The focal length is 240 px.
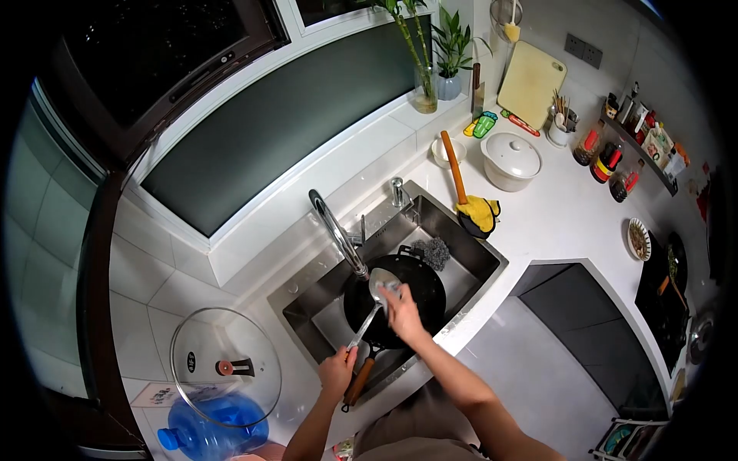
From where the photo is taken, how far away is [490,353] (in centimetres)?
115.9

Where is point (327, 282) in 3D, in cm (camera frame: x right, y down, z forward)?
(-13.4, 20.0, 84.0)

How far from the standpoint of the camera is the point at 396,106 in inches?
31.46

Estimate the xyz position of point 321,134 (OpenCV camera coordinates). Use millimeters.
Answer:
(-133, -288, 693)

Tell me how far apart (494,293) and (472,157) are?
0.477m

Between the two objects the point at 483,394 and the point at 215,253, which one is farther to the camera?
the point at 215,253

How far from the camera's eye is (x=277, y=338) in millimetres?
641

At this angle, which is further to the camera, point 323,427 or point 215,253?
point 215,253

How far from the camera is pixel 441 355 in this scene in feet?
1.344

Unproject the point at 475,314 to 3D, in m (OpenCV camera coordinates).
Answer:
(0.310, 0.244, 0.578)

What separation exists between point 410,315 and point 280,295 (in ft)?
1.404

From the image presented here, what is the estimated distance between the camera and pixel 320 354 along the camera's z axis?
664 mm

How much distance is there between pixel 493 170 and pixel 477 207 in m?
0.158

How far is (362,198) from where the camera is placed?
779mm

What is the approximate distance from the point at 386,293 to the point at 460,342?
27.2 centimetres

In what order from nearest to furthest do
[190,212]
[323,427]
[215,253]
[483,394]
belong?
[483,394], [323,427], [190,212], [215,253]

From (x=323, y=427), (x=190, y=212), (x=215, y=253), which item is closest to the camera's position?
(x=323, y=427)

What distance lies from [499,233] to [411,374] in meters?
0.489

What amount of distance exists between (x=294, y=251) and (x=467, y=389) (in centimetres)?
58.2

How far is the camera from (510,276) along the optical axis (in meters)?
0.598

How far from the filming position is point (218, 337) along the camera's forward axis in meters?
0.614

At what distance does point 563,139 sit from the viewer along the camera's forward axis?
0.736 meters

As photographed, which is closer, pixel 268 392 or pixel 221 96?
pixel 221 96
